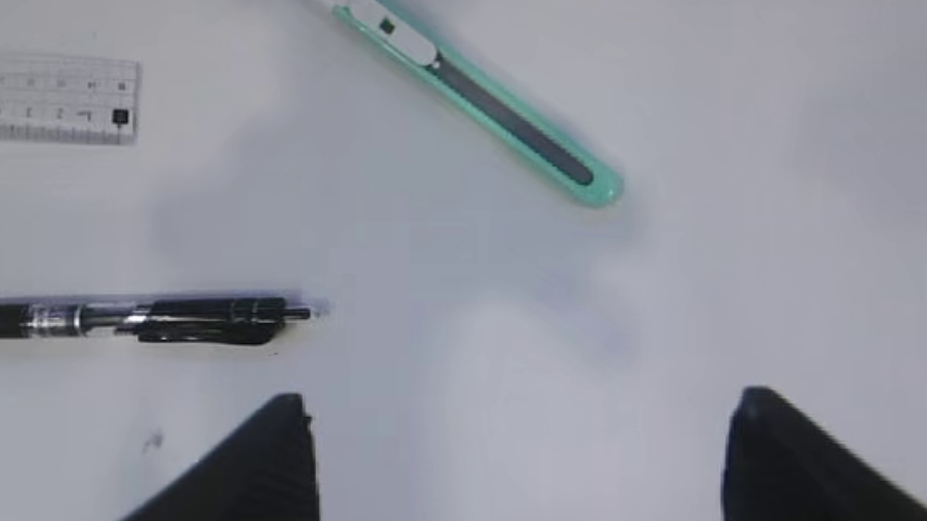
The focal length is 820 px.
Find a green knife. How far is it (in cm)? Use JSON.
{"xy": [466, 88], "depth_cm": 28.4}
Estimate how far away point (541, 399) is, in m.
0.286
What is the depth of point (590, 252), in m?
0.289
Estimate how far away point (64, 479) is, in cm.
28.3
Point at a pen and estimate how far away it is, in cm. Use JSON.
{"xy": [151, 320], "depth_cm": 27.7}
